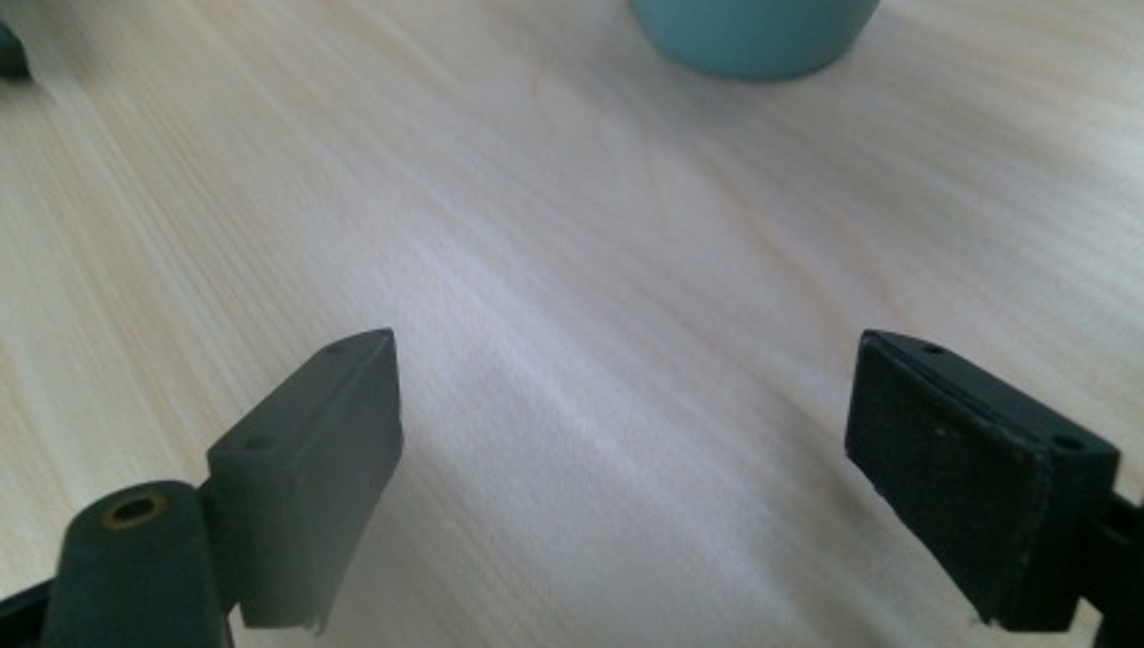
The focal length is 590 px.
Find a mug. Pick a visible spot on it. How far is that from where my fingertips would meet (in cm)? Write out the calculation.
Where the fingertips would meet: pixel (617, 357), depth ≈ 11.2 cm
Mug: pixel (748, 39), depth ≈ 14.9 cm
Forward = object depth - fingertip depth = 14.9 - 11.2 = 3.7 cm
Right of the fingertips ≈ 3.6 cm
Down from the fingertips ≈ -7.9 cm
Straight-line distance = √(forward² + right² + down²) = √(3.7² + 3.6² + (-7.9)²) = 9.4 cm
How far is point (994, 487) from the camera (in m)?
0.066
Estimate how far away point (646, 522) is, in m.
0.105
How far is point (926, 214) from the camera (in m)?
0.138
